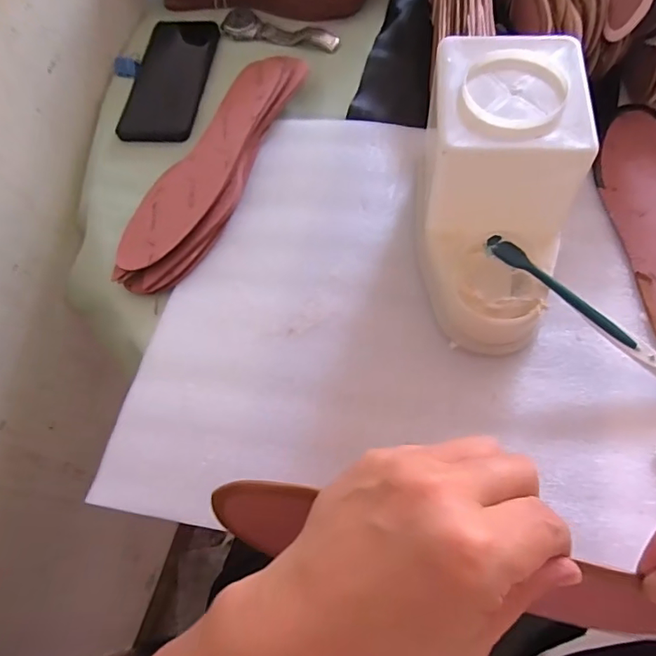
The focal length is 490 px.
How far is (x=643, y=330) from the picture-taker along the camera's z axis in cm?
35.5

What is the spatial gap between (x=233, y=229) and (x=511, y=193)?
23.6 centimetres

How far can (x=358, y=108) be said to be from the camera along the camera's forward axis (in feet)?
1.62

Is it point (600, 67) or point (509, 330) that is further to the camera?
point (600, 67)

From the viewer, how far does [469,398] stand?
1.121 feet

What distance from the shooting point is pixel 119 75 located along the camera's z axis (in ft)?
1.83

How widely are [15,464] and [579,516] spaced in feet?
1.86

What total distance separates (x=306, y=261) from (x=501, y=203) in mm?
162

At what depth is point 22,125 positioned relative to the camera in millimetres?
481

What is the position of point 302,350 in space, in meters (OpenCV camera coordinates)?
(-0.018, 0.018, 0.375)

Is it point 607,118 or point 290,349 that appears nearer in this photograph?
point 290,349

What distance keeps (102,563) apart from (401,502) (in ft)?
2.31

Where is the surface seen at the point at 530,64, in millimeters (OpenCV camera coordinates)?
(135, -173, 326)

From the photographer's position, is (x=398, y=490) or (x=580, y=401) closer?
(x=398, y=490)

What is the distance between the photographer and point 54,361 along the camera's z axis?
562 mm

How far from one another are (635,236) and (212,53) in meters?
0.48

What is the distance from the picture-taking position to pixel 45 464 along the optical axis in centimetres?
60.6

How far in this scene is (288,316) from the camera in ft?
1.28

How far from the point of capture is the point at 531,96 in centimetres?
31.3

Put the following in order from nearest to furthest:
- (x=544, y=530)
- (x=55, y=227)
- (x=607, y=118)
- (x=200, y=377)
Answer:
(x=544, y=530), (x=200, y=377), (x=607, y=118), (x=55, y=227)

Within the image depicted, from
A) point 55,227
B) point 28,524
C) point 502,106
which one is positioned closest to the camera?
point 502,106

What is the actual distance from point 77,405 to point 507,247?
53.5cm

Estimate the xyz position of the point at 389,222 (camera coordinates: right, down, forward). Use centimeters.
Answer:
(5.4, -8.9, 42.4)
